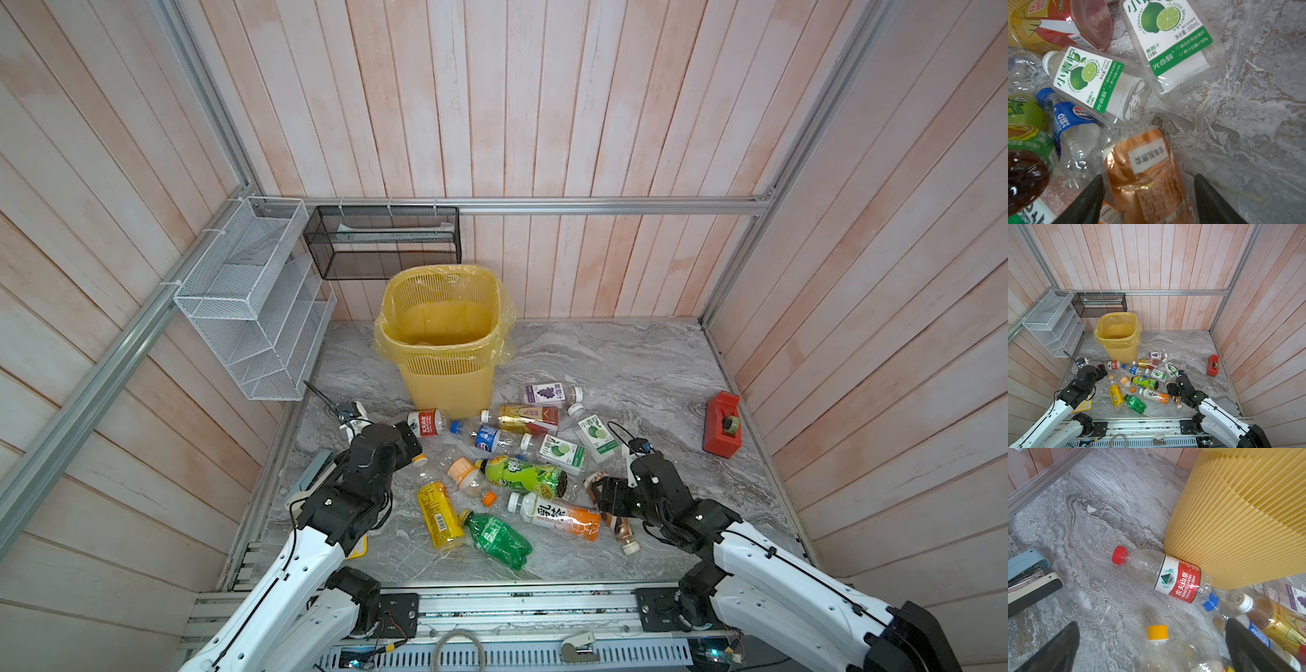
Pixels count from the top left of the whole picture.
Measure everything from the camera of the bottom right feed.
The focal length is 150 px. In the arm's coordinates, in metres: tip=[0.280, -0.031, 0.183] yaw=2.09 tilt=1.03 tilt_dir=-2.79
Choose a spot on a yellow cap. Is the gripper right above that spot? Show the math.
Yellow cap: pixel (1158, 632)
Going straight down, the gripper lands at: (1120, 636)
Error right in the image ≈ 0.048 m
Error up in the image ≈ 0.004 m
Image right, in the arm's axes = (cos(yaw), sin(yaw)) = (cos(2.09), sin(2.09)) = (-0.496, 0.868)
Image up, in the arm's axes = (-sin(yaw), cos(yaw)) = (-0.868, -0.496)
Move = error right × image right + error up × image up = 0.048 × (-0.496, 0.868) + 0.004 × (-0.868, -0.496) = (-0.027, 0.040) m
Target = tip + move = (0.280, -0.031) + (-0.027, 0.040) = (0.253, 0.009) m
Distance to move = √((-0.027)² + 0.040²) = 0.048 m
Lined up (within 0.02 m)? 0.048 ≥ 0.02, so no
